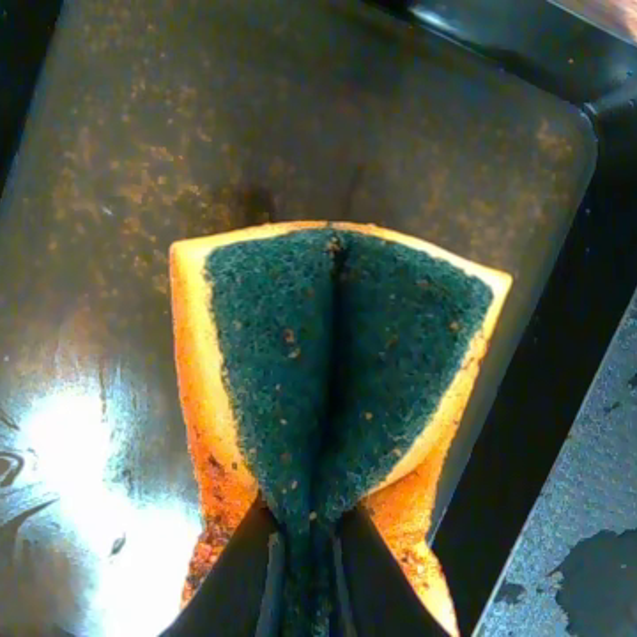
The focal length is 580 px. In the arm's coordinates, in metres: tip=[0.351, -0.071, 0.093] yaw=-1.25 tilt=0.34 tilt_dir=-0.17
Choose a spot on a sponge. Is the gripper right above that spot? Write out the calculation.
Sponge: pixel (333, 315)
Spot straight below the gripper: (299, 523)
Offset right in the picture ≈ 0.004 m
Offset up in the picture ≈ 0.035 m
Picture right, in the arm's axes = (cos(yaw), sin(yaw)) = (cos(-1.25), sin(-1.25)) = (0.315, -0.949)
Picture up, in the arm's axes = (-sin(yaw), cos(yaw)) = (0.949, 0.315)
Move = offset right × picture right + offset up × picture up = 0.004 × (0.315, -0.949) + 0.035 × (0.949, 0.315) = (0.034, 0.007) m
Target = tip + move = (0.351, -0.071) + (0.034, 0.007) = (0.385, -0.064) m
Length of the move = √(0.034² + 0.007²) = 0.035 m
Lined up (within 0.02 m)? 0.035 ≥ 0.02, so no
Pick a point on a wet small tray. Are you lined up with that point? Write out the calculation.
Wet small tray: pixel (149, 122)
Spot straight below the gripper: (299, 523)
Offset right in the picture ≈ -0.031 m
Offset up in the picture ≈ 0.080 m
Picture right, in the arm's axes = (cos(yaw), sin(yaw)) = (cos(-1.25), sin(-1.25)) = (0.315, -0.949)
Picture up, in the arm's axes = (-sin(yaw), cos(yaw)) = (0.949, 0.315)
Move = offset right × picture right + offset up × picture up = -0.031 × (0.315, -0.949) + 0.080 × (0.949, 0.315) = (0.066, 0.055) m
Target = tip + move = (0.351, -0.071) + (0.066, 0.055) = (0.417, -0.016) m
Length of the move = √(0.066² + 0.055²) = 0.086 m
Lined up (within 0.02 m)? 0.086 ≥ 0.02, so no
